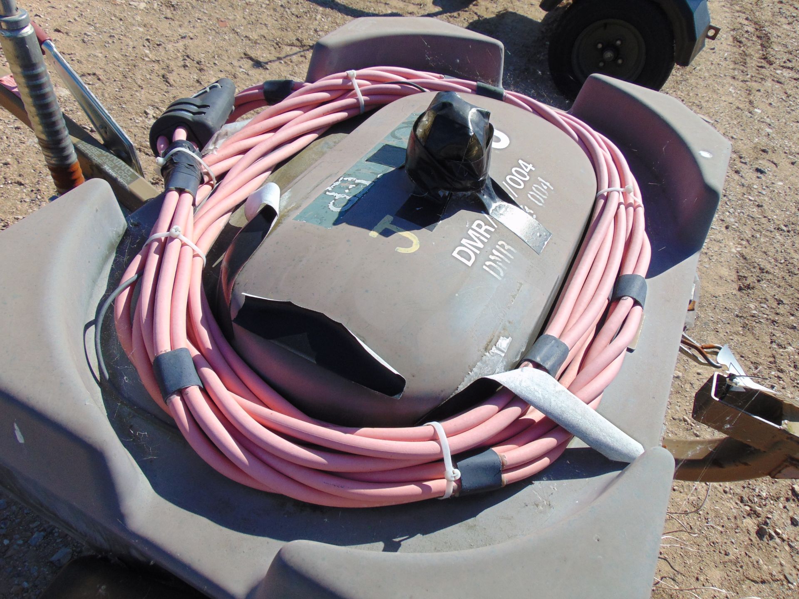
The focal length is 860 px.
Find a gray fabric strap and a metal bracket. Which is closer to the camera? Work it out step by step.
Gray fabric strap: at (569, 413), depth ≈ 108.9 cm
Metal bracket: at (90, 105), depth ≈ 149.4 cm
Depths: 108.9 < 149.4
Closer to the camera: gray fabric strap
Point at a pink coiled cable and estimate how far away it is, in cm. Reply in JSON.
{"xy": [338, 450], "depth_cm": 106.1}
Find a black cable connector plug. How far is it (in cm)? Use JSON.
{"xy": [197, 114], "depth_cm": 146.1}
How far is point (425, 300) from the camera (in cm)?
111.6
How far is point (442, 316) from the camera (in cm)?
111.4
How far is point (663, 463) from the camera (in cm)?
107.0
